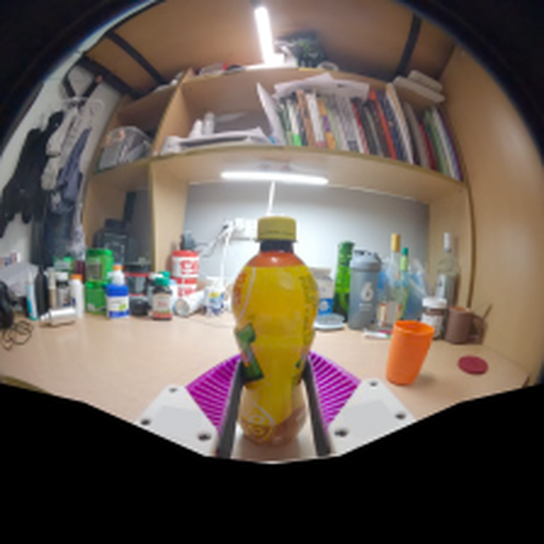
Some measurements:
[request] how far away is the spot at pixel (365,297) from the camera in this shot
[reply] Roughly 21.4 in.
[request] What depth does the camera see the spot at pixel (363,224) at?
[reply] Roughly 31.4 in.
[request] From where the camera stands, is the spot at pixel (120,185) or the spot at pixel (144,268) closer?
[reply] The spot at pixel (144,268).
[request] From the camera, how far is the spot at pixel (336,149)?
[reply] Roughly 19.6 in.
[request] In this picture, how far from the camera is the spot at pixel (285,205)?
[reply] Roughly 33.0 in.
